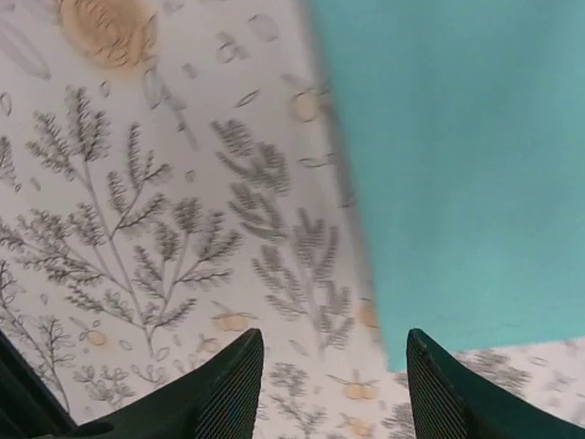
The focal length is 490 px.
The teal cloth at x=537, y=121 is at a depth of 15 centimetres.
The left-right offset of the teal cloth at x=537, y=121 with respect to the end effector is 6 centimetres right.
